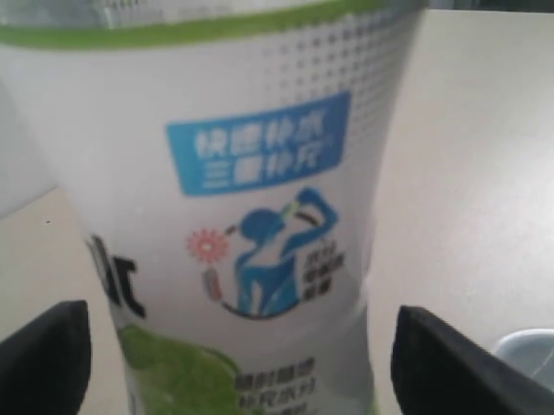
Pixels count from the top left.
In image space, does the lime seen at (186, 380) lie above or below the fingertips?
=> below
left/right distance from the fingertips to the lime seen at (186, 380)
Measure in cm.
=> left by 1.2 centimetres
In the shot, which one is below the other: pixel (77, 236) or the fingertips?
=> the fingertips
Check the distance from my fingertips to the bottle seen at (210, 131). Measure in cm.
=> 7.3 centimetres
